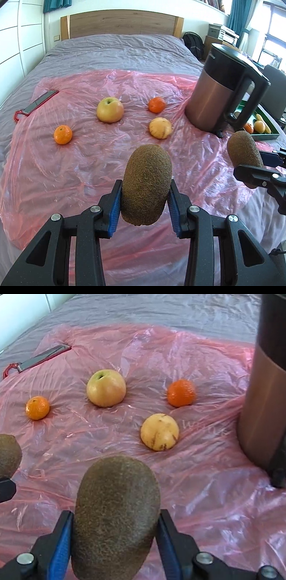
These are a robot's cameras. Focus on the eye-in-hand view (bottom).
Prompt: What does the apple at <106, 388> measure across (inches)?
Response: ~2.7 inches

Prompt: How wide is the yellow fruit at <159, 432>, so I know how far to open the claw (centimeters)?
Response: ~5.4 centimeters

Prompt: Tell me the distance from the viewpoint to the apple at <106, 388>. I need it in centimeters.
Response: ~35.5 centimeters

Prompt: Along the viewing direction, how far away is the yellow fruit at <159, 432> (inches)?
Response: ~11.5 inches

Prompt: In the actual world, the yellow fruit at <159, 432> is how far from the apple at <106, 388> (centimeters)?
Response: ~12.4 centimeters

